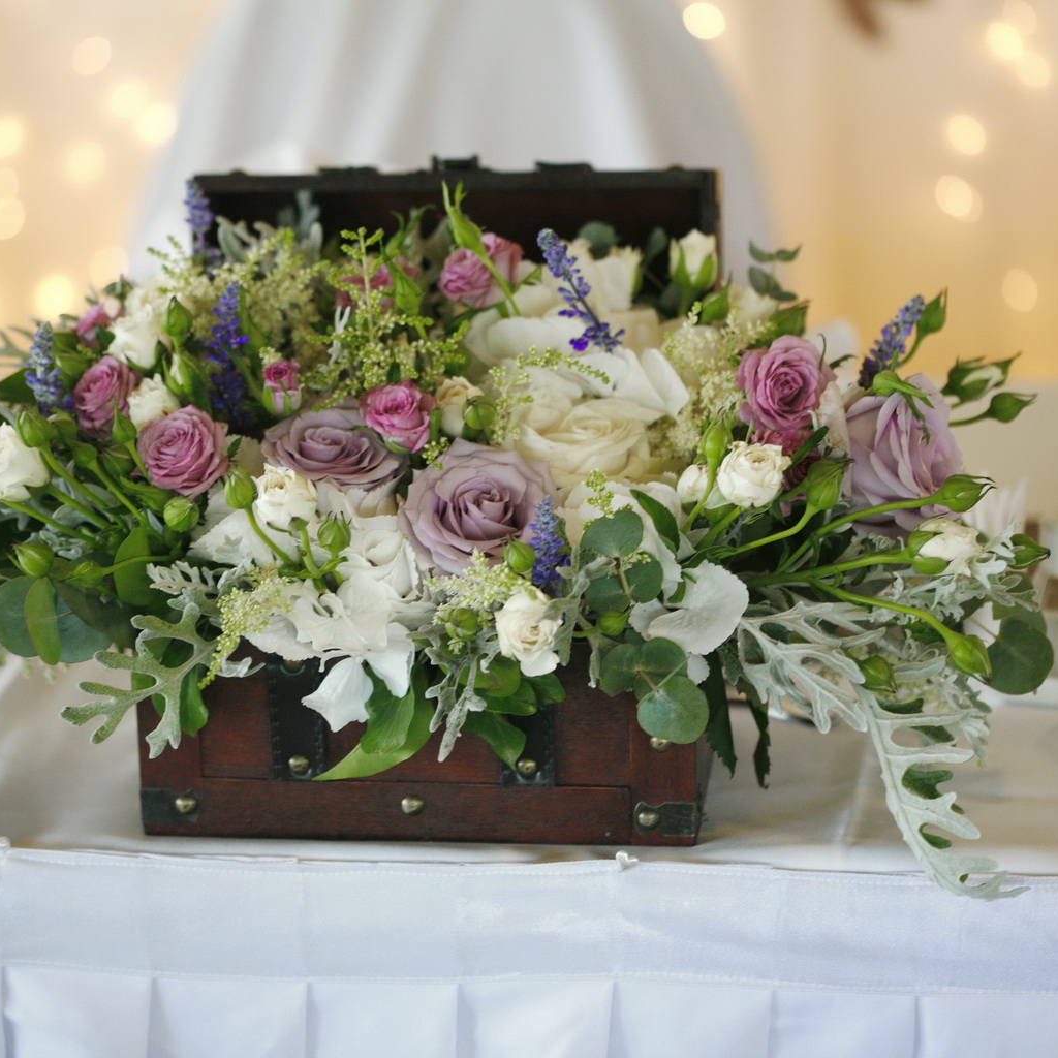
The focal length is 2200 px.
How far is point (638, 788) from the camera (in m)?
0.983
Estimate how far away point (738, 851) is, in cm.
98.7
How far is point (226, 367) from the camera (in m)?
0.997
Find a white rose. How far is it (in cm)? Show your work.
Position in the image: (586, 438)
Opposite edges: (516, 433), (649, 446)
Size in the image = sqrt((649 - 516)**2 + (446 - 433)**2) = 134 px
True size ~ 5.9 cm
Distance from the camera = focal length * true size / size in the image = 2200 * 5.9 / 134 = 96.9 cm
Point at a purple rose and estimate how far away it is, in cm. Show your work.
Position in the image: (900, 454)
Opposite edges: (891, 532), (912, 375)
Size in the image = sqrt((912 - 891)**2 + (532 - 375)**2) = 158 px
True size ~ 6.8 cm
Distance from the camera = focal length * true size / size in the image = 2200 * 6.8 / 158 = 94.7 cm
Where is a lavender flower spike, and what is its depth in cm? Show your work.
Position in the image: (574, 293)
Opposite edges: (542, 228), (610, 351)
Size in the image = sqrt((610 - 542)**2 + (351 - 228)**2) = 141 px
True size ~ 6.3 cm
Distance from the camera = focal length * true size / size in the image = 2200 * 6.3 / 141 = 98.3 cm
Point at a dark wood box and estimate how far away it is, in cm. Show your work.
Position in the image: (562, 738)
Opposite edges: (405, 838), (505, 177)
Size in the image = sqrt((505 - 405)**2 + (838 - 177)**2) = 669 px
True size ~ 30.4 cm
Distance from the camera = focal length * true size / size in the image = 2200 * 30.4 / 669 = 100.0 cm
